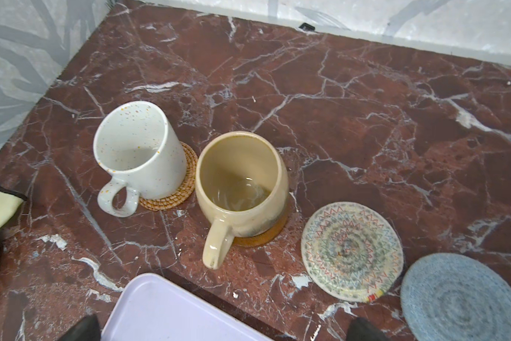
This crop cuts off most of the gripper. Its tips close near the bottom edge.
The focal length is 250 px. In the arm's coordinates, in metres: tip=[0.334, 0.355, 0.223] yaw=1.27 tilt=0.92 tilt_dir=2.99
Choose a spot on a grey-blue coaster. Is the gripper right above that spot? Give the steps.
Grey-blue coaster: at (465, 317)
Spot straight below the gripper: (255, 318)
Gap right in the picture ~ 0.206 m
Gap up in the picture ~ 0.003 m
Picture right, in the arm's axes = (cos(yaw), sin(yaw)) = (cos(1.27), sin(1.27)) = (0.296, 0.955)
Picture up, in the arm's axes = (-sin(yaw), cos(yaw)) = (-0.955, 0.296)
Move = gap right * picture right + gap up * picture up = 0.206 * (0.296, 0.955) + 0.003 * (-0.955, 0.296) = (0.058, 0.198) m
Target = tip + move = (0.334, 0.355) + (0.058, 0.198) = (0.392, 0.553) m
Distance to move = sqrt(0.058**2 + 0.198**2) = 0.206 m
Lined up (within 0.02 m)? 0.206 >= 0.02, so no
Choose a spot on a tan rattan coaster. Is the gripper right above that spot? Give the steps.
Tan rattan coaster: at (180, 193)
Spot straight below the gripper: (255, 318)
Gap right in the picture ~ -0.097 m
Gap up in the picture ~ 0.145 m
Picture right, in the arm's axes = (cos(yaw), sin(yaw)) = (cos(1.27), sin(1.27)) = (0.296, 0.955)
Picture up, in the arm's axes = (-sin(yaw), cos(yaw)) = (-0.955, 0.296)
Move = gap right * picture right + gap up * picture up = -0.097 * (0.296, 0.955) + 0.145 * (-0.955, 0.296) = (-0.167, -0.050) m
Target = tip + move = (0.334, 0.355) + (-0.167, -0.050) = (0.167, 0.305) m
Distance to move = sqrt((-0.167)**2 + (-0.050)**2) = 0.174 m
Lined up (within 0.02 m)? 0.174 >= 0.02, so no
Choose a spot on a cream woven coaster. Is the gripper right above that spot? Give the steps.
Cream woven coaster: at (350, 248)
Spot straight below the gripper: (255, 318)
Gap right in the picture ~ 0.112 m
Gap up in the picture ~ 0.068 m
Picture right, in the arm's axes = (cos(yaw), sin(yaw)) = (cos(1.27), sin(1.27)) = (0.296, 0.955)
Picture up, in the arm's axes = (-sin(yaw), cos(yaw)) = (-0.955, 0.296)
Move = gap right * picture right + gap up * picture up = 0.112 * (0.296, 0.955) + 0.068 * (-0.955, 0.296) = (-0.032, 0.127) m
Target = tip + move = (0.334, 0.355) + (-0.032, 0.127) = (0.302, 0.482) m
Distance to move = sqrt((-0.032)**2 + 0.127**2) = 0.131 m
Lined up (within 0.02 m)? 0.131 >= 0.02, so no
